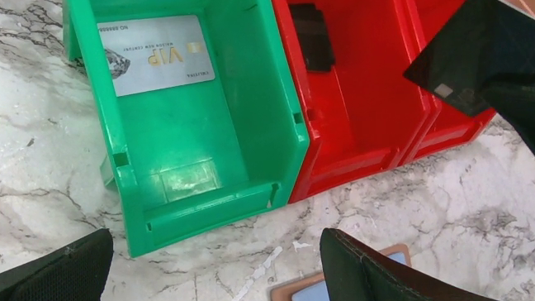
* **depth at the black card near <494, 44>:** 175 millimeters
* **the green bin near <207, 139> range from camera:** 281 millimeters
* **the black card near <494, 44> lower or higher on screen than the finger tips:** higher
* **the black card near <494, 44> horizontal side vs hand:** right
